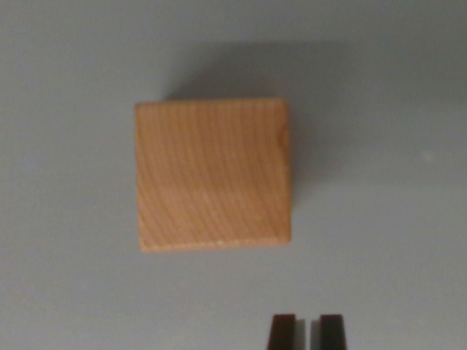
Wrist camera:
Operator: how far away is the wooden cube from the camera in this shot
A rough figure will do.
Robot: 0.19 m
Operator: the wooden cube how wide
A rough figure will do.
Robot: 0.04 m
